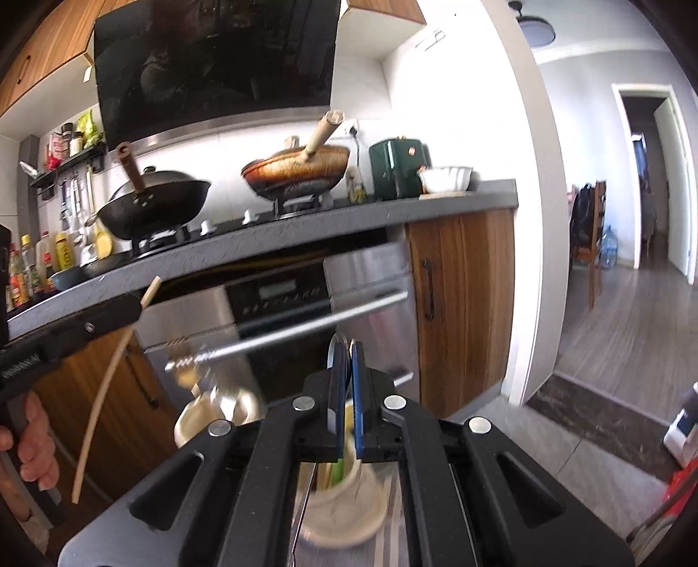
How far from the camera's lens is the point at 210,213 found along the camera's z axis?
88.9 cm

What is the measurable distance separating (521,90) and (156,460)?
4.623 feet

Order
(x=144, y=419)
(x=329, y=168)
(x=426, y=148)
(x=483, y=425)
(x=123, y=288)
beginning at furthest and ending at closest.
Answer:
(x=426, y=148), (x=329, y=168), (x=144, y=419), (x=123, y=288), (x=483, y=425)

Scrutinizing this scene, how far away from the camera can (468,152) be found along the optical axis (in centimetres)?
78.9

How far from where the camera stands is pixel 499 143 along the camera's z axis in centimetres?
65.9

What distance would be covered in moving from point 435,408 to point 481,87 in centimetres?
105.1

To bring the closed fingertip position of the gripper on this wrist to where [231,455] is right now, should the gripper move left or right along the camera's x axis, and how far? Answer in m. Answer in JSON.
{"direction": "left", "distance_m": 0.033}

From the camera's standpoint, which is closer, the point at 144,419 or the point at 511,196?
the point at 144,419

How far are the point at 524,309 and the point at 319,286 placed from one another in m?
0.704

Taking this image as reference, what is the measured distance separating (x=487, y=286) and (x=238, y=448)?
2.625 feet

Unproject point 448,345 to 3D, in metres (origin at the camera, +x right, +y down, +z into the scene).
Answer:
(0.286, 0.165, 0.696)

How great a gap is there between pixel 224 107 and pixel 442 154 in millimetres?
840

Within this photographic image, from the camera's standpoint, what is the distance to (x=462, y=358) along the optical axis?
738 mm

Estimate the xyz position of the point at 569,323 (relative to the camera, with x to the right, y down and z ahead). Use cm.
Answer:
(136.8, 23.0, 120.8)

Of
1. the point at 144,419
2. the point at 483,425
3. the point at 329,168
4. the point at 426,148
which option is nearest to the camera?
the point at 483,425

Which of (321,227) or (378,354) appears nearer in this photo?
(321,227)

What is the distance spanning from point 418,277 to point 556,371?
0.964 m

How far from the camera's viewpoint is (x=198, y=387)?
22.7 centimetres

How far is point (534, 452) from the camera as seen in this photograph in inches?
23.72

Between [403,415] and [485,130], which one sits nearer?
[403,415]

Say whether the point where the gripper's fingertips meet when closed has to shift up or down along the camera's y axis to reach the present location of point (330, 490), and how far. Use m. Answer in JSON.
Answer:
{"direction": "down", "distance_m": 0.111}

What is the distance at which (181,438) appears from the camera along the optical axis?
0.170m

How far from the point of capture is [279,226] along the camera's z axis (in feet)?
1.421

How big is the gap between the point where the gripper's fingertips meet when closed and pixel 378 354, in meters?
0.494

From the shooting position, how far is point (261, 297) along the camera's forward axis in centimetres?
47.5

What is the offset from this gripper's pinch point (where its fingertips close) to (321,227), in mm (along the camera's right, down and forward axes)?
(-43, -139, 333)

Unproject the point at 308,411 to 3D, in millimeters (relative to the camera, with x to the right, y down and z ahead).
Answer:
(-11, 38, 75)
